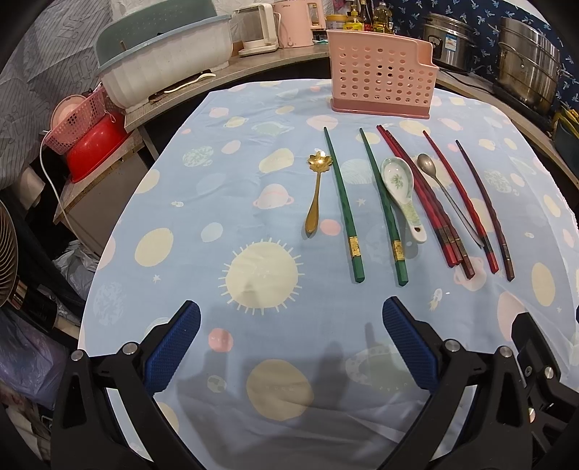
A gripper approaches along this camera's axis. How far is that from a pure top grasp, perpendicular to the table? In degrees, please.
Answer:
35
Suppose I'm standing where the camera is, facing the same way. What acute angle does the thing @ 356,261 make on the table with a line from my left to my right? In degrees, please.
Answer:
89
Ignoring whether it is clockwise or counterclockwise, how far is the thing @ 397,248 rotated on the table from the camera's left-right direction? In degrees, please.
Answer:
87
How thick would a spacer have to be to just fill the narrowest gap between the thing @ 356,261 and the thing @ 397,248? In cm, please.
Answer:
2.5
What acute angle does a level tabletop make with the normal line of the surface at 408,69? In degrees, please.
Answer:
5
